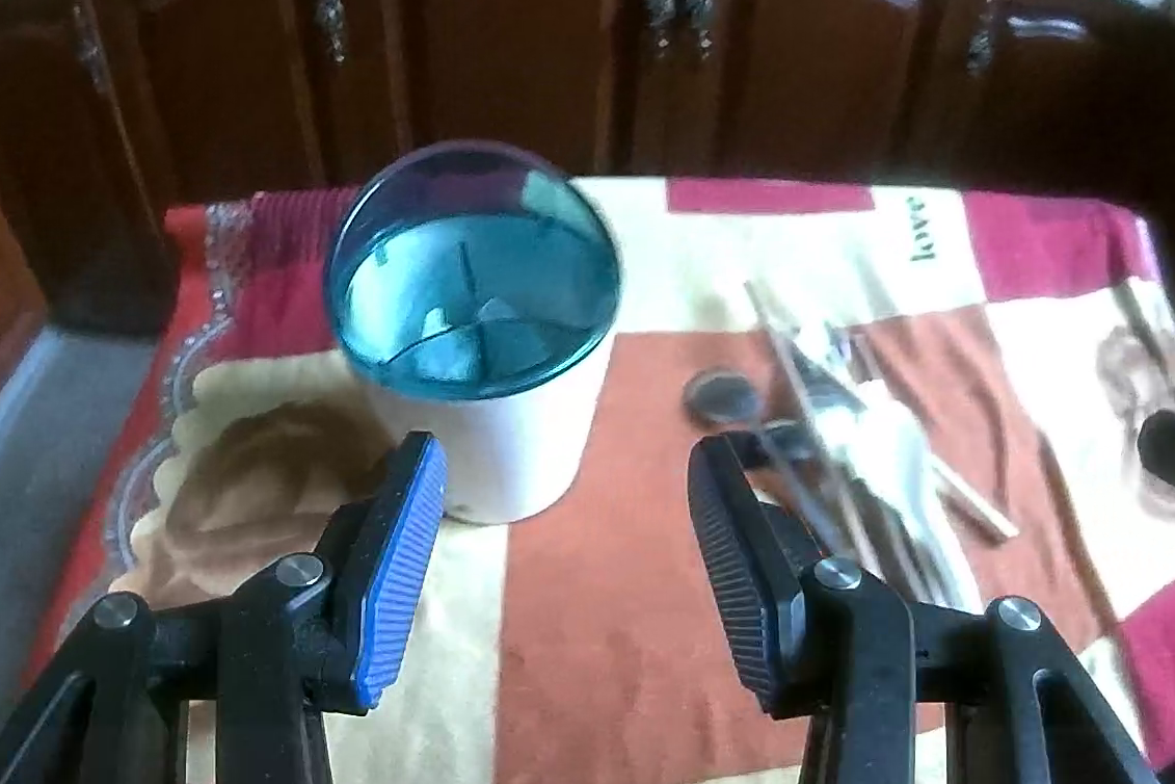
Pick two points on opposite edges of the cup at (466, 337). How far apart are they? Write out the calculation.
True size ≈ 11.6 cm
Opposite edges: (370, 401), (613, 242)
Size in the image = √((613 − 370)² + (401 − 242)²) = 290 px
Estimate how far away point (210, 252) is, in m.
0.429
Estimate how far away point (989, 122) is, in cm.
75.1
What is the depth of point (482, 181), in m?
0.291
